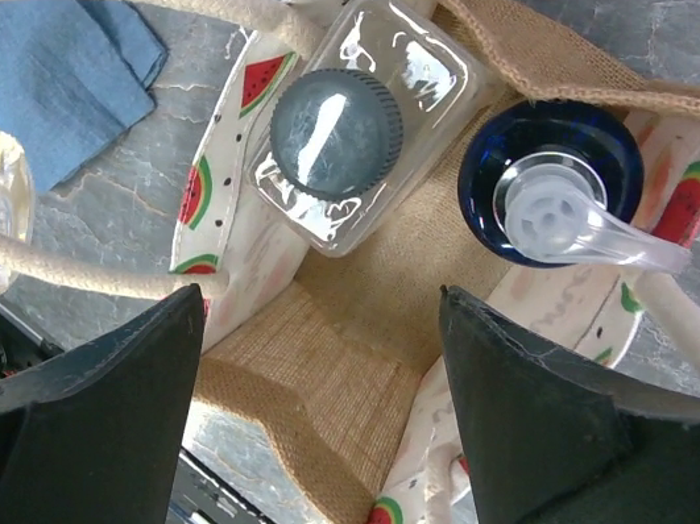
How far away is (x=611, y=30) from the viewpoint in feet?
0.850

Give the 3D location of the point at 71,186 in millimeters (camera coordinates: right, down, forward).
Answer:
(-225, -61, 402)

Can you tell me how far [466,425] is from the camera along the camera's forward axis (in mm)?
126

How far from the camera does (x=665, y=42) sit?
254 mm

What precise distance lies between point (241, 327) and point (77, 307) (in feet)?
0.800

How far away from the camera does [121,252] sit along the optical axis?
0.405m

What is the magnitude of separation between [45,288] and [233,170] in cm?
33.7

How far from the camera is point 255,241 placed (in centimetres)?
24.7

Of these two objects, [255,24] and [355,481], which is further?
[355,481]

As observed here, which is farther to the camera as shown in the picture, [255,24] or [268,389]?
[268,389]

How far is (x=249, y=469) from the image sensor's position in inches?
16.98

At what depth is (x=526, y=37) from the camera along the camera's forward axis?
0.802 feet

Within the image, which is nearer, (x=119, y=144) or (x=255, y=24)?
(x=255, y=24)

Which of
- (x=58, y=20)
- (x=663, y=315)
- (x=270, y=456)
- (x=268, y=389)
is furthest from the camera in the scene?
(x=270, y=456)

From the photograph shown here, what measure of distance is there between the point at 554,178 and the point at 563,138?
31mm

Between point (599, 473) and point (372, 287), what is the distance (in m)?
0.276

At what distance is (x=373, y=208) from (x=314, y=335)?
0.145m

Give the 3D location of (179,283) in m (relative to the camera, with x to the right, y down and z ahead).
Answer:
(-0.069, 0.009, 0.207)

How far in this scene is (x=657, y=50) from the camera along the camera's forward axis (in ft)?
0.839

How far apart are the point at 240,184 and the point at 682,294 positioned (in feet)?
0.518

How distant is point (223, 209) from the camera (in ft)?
0.698

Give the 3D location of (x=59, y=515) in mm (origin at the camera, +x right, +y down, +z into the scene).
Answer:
(-41, 35, 70)

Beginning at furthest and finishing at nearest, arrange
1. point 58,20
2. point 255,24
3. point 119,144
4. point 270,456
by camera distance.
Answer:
point 270,456 > point 119,144 > point 58,20 > point 255,24
